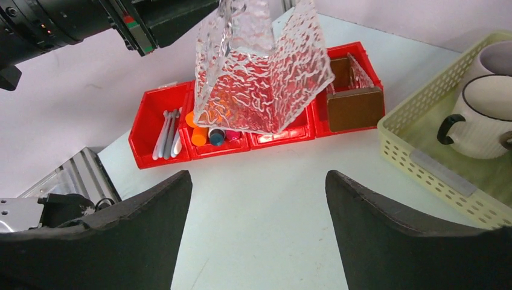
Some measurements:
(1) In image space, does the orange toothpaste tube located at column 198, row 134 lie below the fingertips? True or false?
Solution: False.
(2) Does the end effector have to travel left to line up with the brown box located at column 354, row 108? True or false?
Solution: False.
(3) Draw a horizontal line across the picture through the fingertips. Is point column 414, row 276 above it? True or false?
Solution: False.
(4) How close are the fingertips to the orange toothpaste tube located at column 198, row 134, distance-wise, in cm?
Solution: 35.2 cm.
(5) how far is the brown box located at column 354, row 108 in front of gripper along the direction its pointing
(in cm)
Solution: 20.6 cm.
